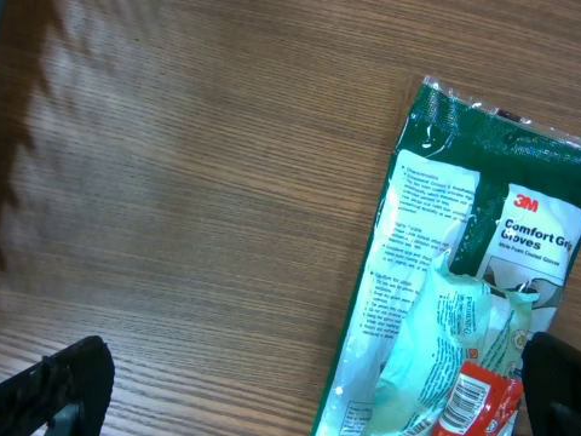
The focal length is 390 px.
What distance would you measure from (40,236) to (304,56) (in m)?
0.20

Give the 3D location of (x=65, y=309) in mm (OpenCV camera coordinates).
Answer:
(-139, 57, 252)

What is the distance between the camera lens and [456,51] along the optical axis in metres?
0.24

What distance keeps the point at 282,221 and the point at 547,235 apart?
16.6cm

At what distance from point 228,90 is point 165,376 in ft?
0.60

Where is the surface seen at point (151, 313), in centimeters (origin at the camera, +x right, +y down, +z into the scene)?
(-8.6, 5.9, 25.1)

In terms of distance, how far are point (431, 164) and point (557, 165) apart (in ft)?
0.28

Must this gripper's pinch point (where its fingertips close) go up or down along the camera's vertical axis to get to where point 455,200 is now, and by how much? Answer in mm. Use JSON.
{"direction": "up", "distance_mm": 45}

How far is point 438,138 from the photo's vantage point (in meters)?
0.24

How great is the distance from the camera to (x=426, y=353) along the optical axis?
208 millimetres

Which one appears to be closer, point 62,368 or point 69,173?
point 62,368

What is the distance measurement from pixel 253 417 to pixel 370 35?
10.02 inches

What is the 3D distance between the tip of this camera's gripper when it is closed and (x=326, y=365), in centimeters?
16.8

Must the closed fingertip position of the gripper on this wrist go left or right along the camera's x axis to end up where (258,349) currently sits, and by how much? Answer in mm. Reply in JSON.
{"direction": "left", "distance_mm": 26}

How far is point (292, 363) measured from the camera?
0.25 metres

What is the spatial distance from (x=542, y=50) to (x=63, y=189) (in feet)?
1.04

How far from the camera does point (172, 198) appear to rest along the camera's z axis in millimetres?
249

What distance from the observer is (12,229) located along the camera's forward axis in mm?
251

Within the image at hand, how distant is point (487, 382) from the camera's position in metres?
0.18

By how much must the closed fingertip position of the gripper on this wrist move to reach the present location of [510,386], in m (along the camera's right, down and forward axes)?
(0.104, 0.050, 0.092)

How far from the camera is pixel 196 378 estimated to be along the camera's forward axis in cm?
25.2

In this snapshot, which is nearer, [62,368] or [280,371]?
[62,368]

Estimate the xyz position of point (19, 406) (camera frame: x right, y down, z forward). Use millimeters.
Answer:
(-45, 31, 68)

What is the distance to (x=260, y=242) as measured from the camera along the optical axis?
24.9 centimetres
